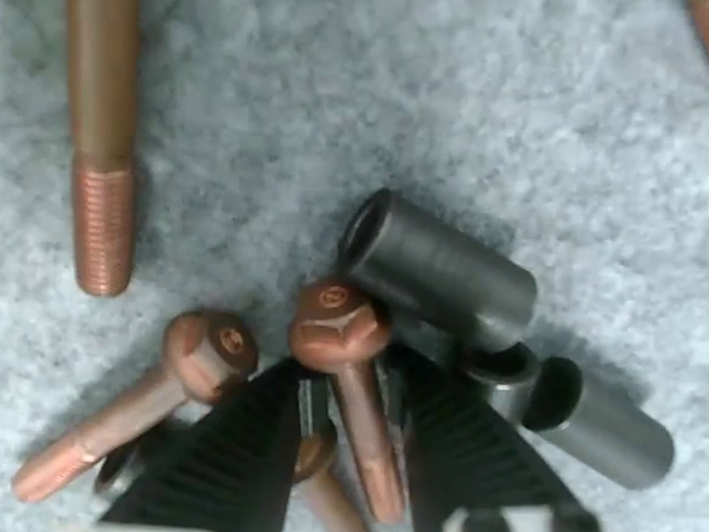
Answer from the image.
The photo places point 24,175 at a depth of 96 millimetres.
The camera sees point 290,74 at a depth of 92 millimetres.
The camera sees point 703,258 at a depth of 119 millimetres.
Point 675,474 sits 160 millimetres from the camera.
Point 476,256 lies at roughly 96 millimetres from the camera.
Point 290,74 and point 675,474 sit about 155 millimetres from each other.
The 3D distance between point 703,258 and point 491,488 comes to 74 millimetres.
